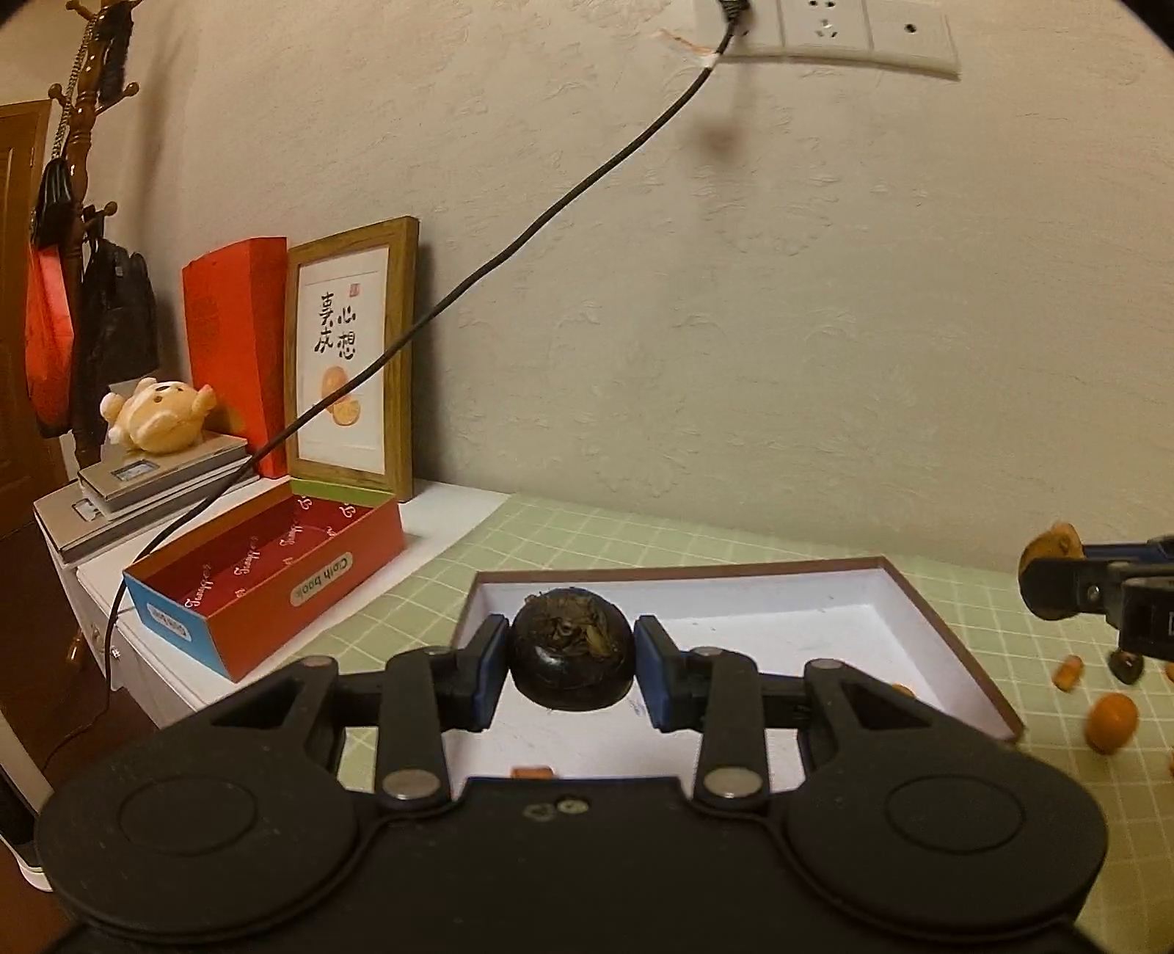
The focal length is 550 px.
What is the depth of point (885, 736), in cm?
6.5
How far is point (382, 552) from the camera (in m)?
0.501
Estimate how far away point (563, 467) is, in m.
0.641
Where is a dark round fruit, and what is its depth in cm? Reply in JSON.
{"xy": [572, 650], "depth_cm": 13.8}
